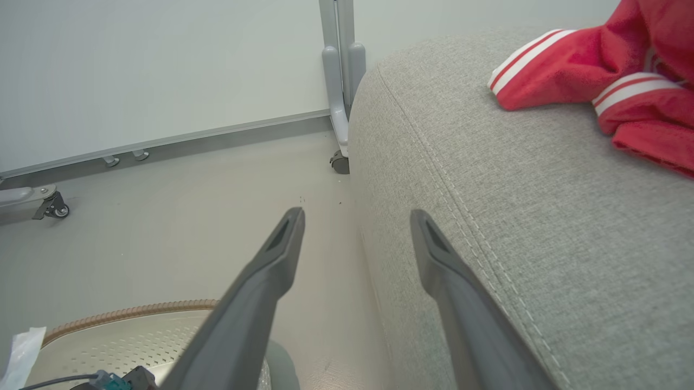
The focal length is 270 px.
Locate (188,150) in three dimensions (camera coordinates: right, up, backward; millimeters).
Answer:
(-471, 131, -784)

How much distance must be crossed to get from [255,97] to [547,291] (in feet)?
2.334

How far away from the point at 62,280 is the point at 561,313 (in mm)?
802

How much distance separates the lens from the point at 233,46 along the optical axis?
1.932 ft

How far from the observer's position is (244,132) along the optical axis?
82.1cm

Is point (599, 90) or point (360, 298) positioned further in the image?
point (360, 298)

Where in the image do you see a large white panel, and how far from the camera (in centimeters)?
[162, 71], 59.0 centimeters

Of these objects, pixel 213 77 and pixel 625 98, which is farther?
pixel 213 77

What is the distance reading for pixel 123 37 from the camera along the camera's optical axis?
52.6 centimetres

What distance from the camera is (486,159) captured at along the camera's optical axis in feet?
0.564

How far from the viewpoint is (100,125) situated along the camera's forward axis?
2.100 feet

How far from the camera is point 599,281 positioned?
0.111 meters

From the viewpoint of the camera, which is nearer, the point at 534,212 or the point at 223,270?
the point at 534,212

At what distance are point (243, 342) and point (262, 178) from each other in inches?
25.54

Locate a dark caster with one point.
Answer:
(340, 162)

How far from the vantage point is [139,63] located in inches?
22.32

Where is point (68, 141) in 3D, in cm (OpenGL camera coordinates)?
(-71.1, 13.5, -64.5)

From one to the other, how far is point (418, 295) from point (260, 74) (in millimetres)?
644

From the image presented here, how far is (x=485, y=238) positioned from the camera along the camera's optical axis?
147 millimetres
